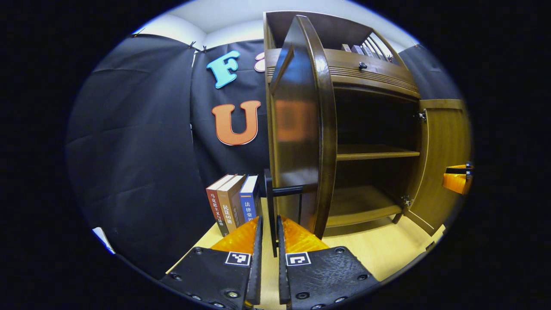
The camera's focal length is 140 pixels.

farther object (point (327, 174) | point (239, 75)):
point (239, 75)
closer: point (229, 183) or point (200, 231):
point (229, 183)
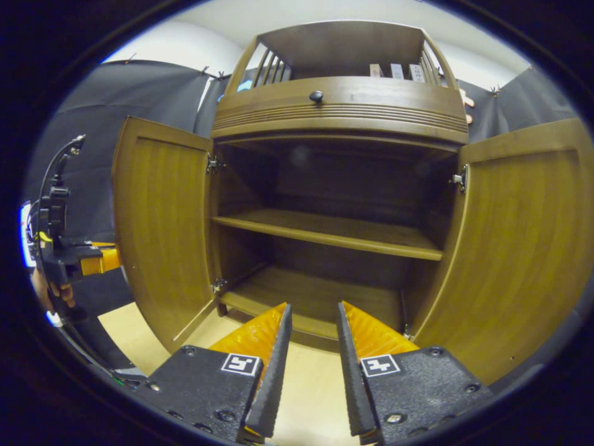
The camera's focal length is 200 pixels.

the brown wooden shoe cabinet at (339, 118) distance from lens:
0.298 metres
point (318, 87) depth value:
0.298 metres
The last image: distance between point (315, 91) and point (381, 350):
0.426 metres
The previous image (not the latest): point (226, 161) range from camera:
0.805 metres
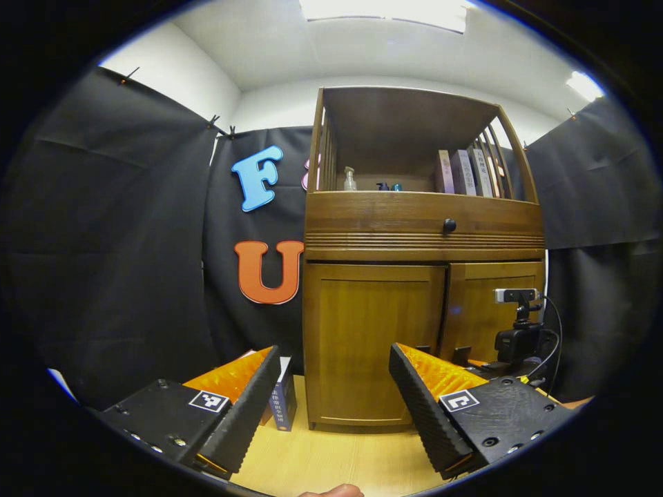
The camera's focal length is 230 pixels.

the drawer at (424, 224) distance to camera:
0.382 metres
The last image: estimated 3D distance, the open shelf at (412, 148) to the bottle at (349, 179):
0.304 metres
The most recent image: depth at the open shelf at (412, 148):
0.738 metres
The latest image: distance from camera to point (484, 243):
0.362 metres
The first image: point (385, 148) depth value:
0.389 metres
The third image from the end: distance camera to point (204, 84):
0.679 metres
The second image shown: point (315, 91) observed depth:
0.303 metres
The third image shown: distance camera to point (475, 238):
0.366 metres
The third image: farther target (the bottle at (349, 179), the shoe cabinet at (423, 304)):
the bottle
